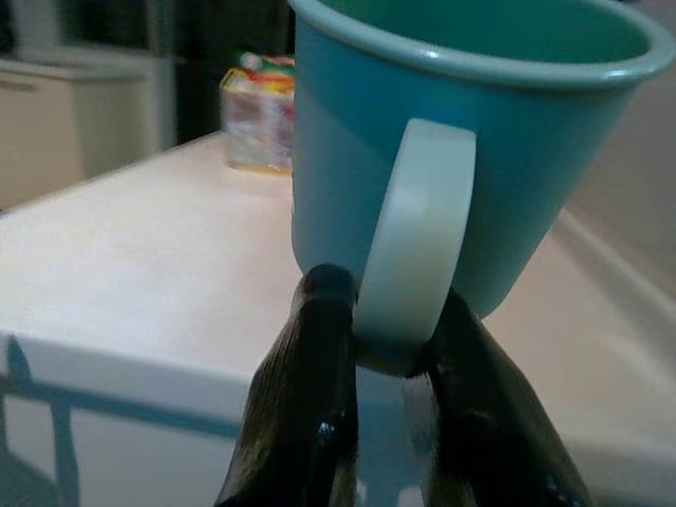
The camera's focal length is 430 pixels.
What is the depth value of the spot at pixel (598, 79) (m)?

Around 0.074 metres.

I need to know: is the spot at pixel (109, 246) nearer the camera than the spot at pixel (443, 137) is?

No.

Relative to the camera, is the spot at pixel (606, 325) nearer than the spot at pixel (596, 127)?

No.

